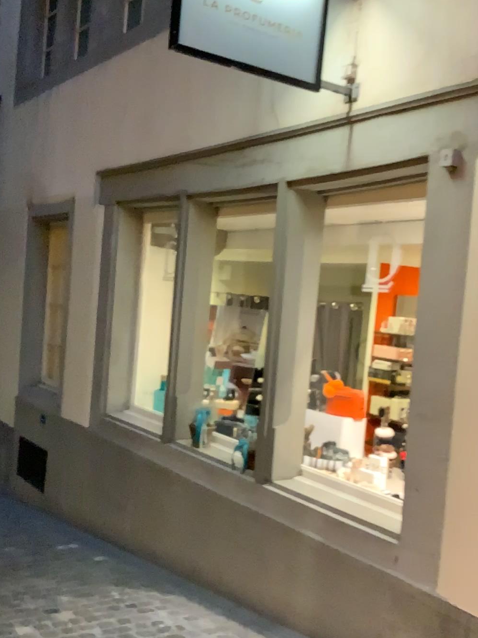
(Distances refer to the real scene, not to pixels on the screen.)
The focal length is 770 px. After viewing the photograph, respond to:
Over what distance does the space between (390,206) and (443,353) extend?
3.10 feet

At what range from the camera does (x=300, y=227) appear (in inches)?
167

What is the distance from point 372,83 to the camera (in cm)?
364

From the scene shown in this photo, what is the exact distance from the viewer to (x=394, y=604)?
3350 mm

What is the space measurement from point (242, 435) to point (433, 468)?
1.49 m

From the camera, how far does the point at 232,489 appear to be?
4462 millimetres

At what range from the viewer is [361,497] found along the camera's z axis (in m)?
3.91

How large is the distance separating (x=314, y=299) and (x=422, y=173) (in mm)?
1078

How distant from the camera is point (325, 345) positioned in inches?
171

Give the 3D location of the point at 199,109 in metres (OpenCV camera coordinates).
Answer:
(-0.25, -1.32, 4.86)

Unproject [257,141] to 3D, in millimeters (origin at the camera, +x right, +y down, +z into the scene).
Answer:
(104, -1012, 4402)

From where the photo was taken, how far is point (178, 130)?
16.3 feet

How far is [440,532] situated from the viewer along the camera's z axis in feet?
10.4

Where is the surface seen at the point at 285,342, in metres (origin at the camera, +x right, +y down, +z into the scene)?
(0.26, 0.13, 4.24)

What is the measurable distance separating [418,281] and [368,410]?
170 centimetres

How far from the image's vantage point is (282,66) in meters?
3.49
